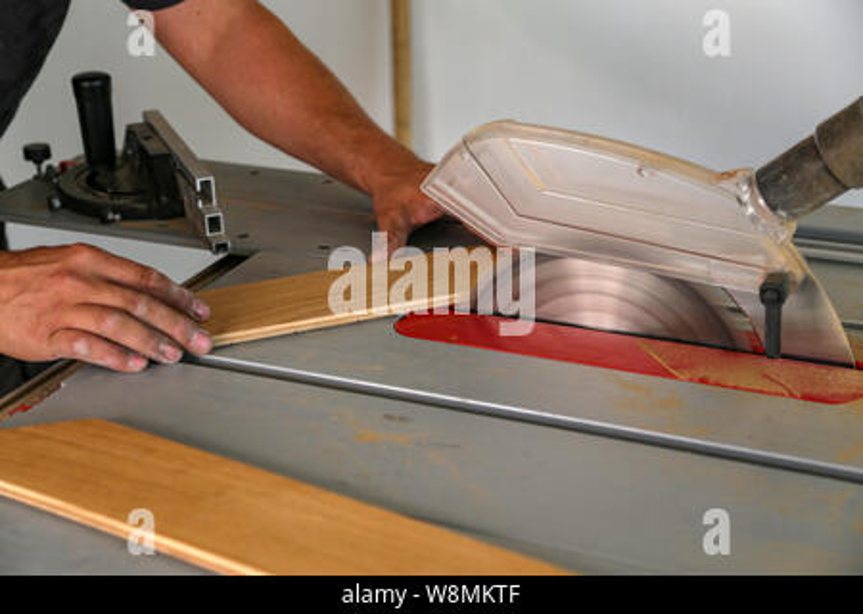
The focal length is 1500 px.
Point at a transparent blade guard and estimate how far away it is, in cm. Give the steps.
Pixel: (631, 217)
Opposite edges: (451, 152), (839, 321)
Apparent span = √((839 - 451)² + (321 - 152)²) = 423 px
True span ≈ 28.4 cm
Depth = focal length · true span / apparent span = 1500 · 28.4 / 423 = 100.7 cm
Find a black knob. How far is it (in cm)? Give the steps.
Pixel: (96, 118)
Opposite edges: (89, 73), (102, 169)
Apparent span = √((102 - 89)² + (169 - 73)²) = 97 px
True span ≈ 8.8 cm
Depth = focal length · true span / apparent span = 1500 · 8.8 / 97 = 136.1 cm
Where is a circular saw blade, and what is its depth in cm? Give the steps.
Pixel: (633, 304)
Opposite edges: (480, 286), (750, 325)
Apparent span = √((750 - 480)² + (325 - 286)²) = 273 px
True span ≈ 20.0 cm
Depth = focal length · true span / apparent span = 1500 · 20.0 / 273 = 109.9 cm
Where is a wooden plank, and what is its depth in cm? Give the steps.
Pixel: (313, 300)
Opposite edges: (206, 323), (489, 273)
Apparent span = √((489 - 206)² + (323 - 273)²) = 287 px
True span ≈ 22.0 cm
Depth = focal length · true span / apparent span = 1500 · 22.0 / 287 = 115.0 cm
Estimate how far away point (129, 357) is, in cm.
105.5
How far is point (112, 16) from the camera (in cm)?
172.6
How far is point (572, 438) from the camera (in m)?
0.981
